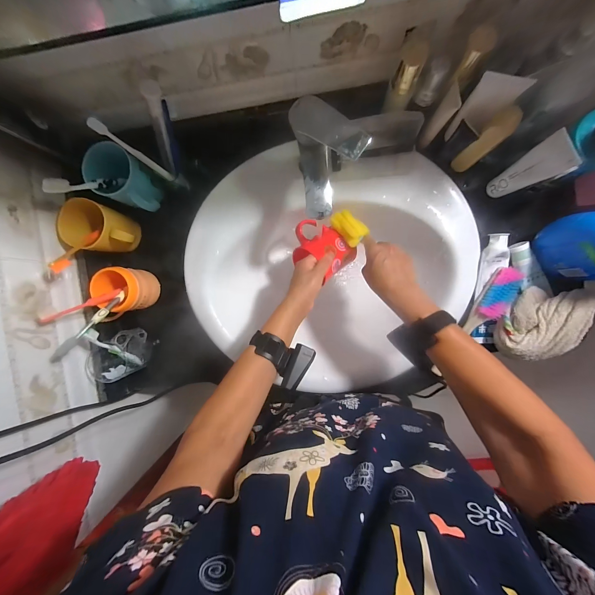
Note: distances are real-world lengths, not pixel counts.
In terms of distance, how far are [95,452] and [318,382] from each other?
0.42 m

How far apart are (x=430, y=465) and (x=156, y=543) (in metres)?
0.22

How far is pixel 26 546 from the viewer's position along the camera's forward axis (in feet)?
0.99

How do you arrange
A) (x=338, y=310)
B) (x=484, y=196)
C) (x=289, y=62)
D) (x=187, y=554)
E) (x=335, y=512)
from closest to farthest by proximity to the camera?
(x=187, y=554), (x=335, y=512), (x=289, y=62), (x=484, y=196), (x=338, y=310)

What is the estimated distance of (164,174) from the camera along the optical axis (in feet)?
1.55

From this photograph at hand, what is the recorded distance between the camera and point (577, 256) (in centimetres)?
40.7

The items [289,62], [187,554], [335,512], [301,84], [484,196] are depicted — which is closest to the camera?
[187,554]

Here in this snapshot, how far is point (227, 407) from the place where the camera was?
33.8 centimetres

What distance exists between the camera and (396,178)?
491 millimetres

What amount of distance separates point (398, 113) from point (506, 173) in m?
0.19

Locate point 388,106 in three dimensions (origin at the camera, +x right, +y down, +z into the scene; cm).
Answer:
(13.9, -29.3, 41.4)

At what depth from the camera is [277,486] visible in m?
0.21

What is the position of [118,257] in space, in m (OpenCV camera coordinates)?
(-0.372, -0.082, 0.559)

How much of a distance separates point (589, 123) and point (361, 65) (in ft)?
1.00

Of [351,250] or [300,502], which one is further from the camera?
[351,250]

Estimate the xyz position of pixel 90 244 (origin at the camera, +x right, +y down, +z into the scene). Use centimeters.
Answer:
(-34.2, -8.7, 44.4)

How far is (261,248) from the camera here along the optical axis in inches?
23.31

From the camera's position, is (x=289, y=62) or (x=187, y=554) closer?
(x=187, y=554)

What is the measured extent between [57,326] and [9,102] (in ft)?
1.03

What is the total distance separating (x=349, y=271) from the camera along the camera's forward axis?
0.64 meters

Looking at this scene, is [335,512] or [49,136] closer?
[335,512]

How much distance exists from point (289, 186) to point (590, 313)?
52.1cm

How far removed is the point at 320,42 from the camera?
35.8cm
